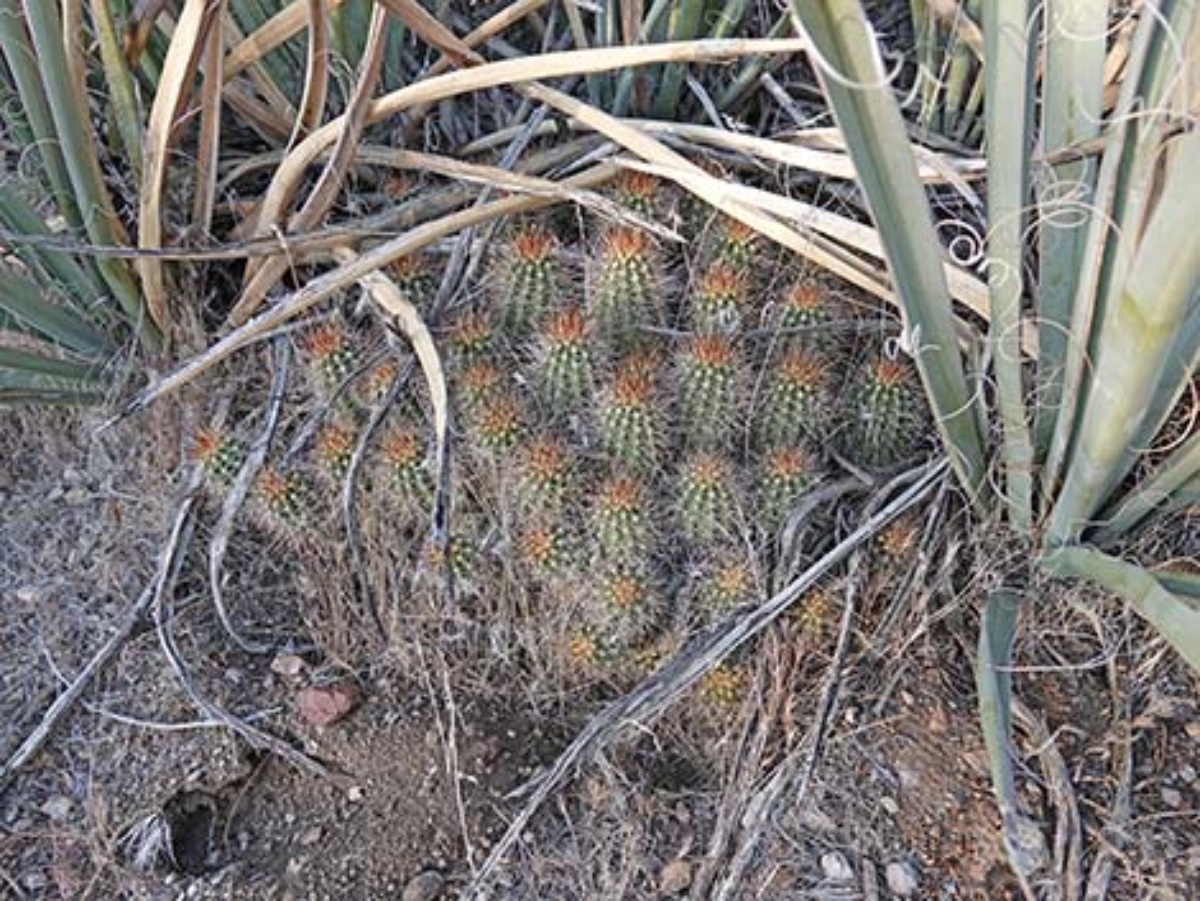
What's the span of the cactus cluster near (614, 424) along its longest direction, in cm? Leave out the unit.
58
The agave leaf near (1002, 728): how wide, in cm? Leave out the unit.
2
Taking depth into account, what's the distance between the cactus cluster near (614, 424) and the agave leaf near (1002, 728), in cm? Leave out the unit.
39
